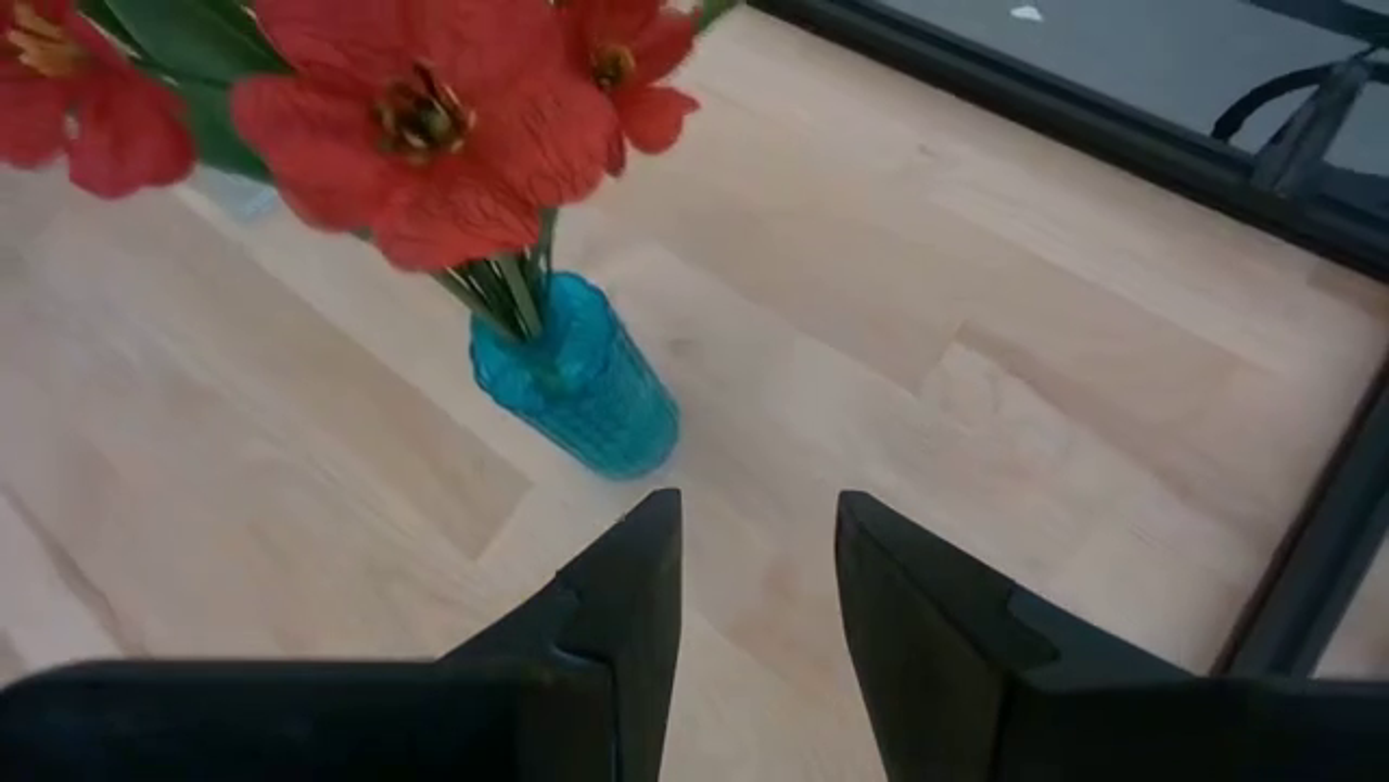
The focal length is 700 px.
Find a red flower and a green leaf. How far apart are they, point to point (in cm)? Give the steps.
Red flower: pixel (430, 131), depth ~ 7.6 cm
Green leaf: pixel (205, 53), depth ~ 9.2 cm
Difference in the image plane ~ 4.0 cm
Depth difference = 9.2 - 7.6 = 1.6 cm
Straight-line distance = sqrt(difference in the image plane**2 + depth difference**2) = sqrt(4.0**2 + 1.6**2) = 4.3 cm
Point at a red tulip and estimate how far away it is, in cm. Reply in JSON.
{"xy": [630, 35], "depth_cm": 12.8}
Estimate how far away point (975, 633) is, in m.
0.064
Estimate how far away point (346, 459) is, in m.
0.368
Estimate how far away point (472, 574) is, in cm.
33.8
